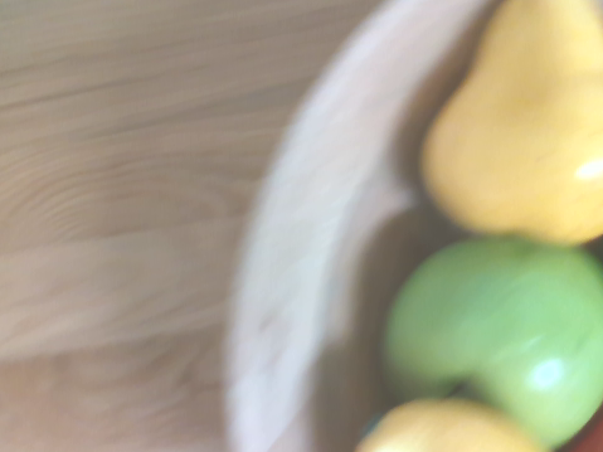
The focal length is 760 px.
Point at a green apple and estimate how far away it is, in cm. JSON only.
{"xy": [510, 321], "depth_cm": 23.9}
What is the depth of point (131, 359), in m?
0.35
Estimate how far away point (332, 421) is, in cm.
28.2
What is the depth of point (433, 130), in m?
0.27
